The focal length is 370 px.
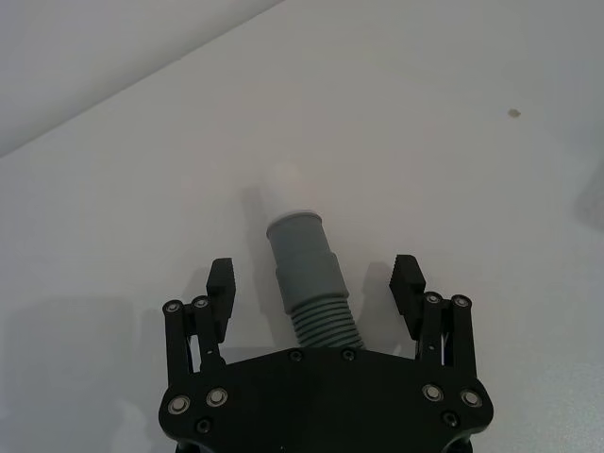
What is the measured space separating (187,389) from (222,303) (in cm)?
4.5

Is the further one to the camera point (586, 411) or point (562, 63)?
point (562, 63)

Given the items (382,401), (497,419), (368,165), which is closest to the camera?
(382,401)

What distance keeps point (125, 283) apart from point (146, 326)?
0.025 meters

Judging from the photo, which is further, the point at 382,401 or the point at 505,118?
the point at 505,118

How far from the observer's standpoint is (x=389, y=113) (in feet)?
0.688

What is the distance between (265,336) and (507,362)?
0.102m

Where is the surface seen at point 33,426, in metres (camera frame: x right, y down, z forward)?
(-0.112, 0.083, 0.154)

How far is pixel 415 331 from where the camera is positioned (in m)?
0.143

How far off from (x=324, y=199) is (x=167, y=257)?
8.4 cm

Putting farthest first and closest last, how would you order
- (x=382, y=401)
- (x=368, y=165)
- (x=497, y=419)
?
(x=368, y=165) → (x=497, y=419) → (x=382, y=401)

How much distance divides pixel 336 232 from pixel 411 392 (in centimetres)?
9.0

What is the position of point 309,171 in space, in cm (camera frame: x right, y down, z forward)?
(0.4, -3.0, 19.4)

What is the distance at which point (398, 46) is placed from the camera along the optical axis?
0.240 metres

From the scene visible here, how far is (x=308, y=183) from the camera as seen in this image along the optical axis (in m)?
0.190

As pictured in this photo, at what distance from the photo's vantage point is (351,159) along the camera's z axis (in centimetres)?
19.5

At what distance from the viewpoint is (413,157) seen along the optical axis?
0.198 metres

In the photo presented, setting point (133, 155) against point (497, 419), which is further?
point (133, 155)

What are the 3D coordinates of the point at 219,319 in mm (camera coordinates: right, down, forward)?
(-31, 34, 139)

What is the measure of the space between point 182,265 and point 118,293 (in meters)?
0.033

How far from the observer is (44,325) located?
0.574ft

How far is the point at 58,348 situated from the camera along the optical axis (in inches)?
6.67

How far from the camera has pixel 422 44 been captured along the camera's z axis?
9.43 inches
